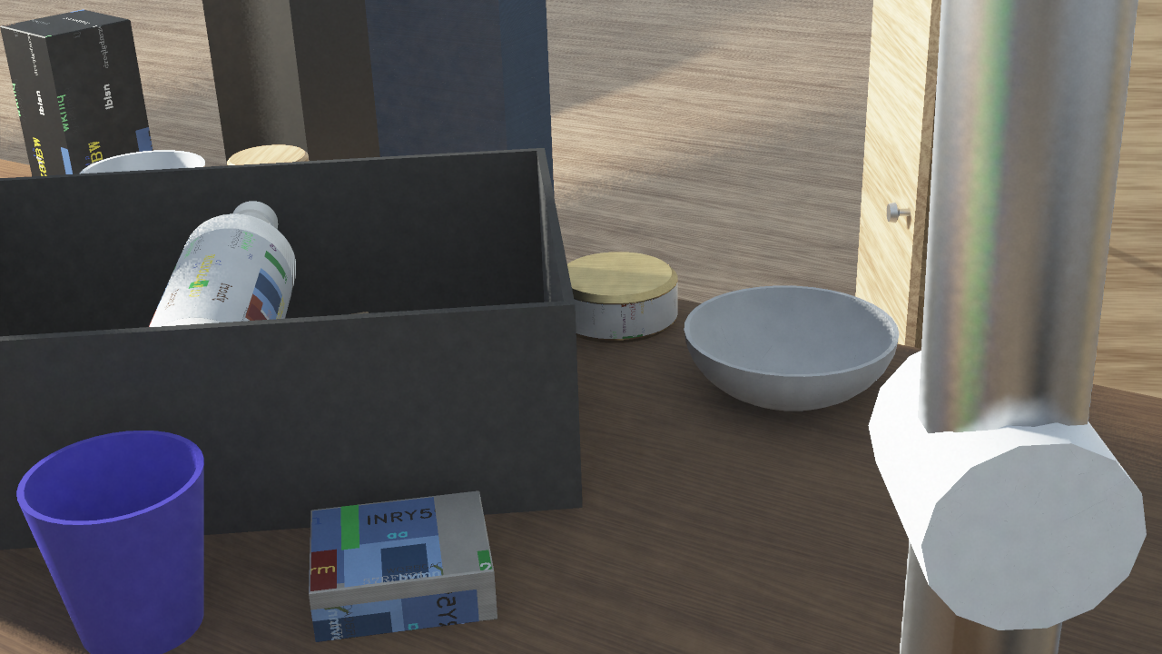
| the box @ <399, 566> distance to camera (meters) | 0.63 |
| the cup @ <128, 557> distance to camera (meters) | 0.59 |
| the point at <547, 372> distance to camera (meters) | 0.69 |
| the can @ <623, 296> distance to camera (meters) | 0.89 |
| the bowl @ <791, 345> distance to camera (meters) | 0.88 |
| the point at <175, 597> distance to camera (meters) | 0.62 |
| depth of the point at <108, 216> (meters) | 0.90 |
